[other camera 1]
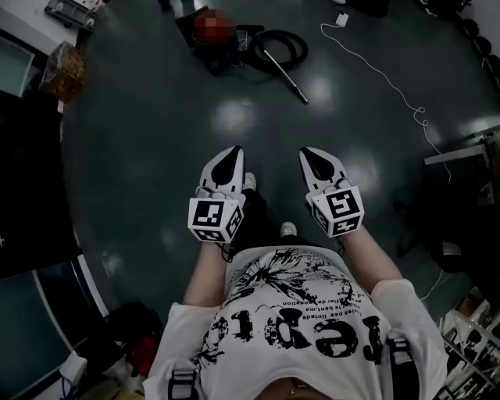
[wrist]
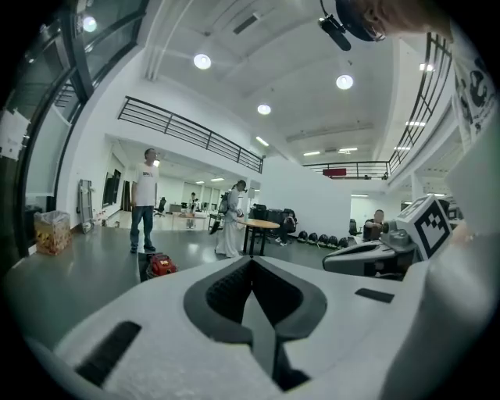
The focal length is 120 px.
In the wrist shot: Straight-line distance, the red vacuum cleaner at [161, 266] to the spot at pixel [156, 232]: 9.0 ft.
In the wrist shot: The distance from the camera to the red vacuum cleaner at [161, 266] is 2.7 ft.
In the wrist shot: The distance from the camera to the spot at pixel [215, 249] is 7.6 ft.
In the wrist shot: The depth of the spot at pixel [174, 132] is 10.5 ft.
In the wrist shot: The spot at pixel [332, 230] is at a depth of 11.8 ft.
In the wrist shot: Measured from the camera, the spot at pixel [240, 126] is 17.6 ft away.
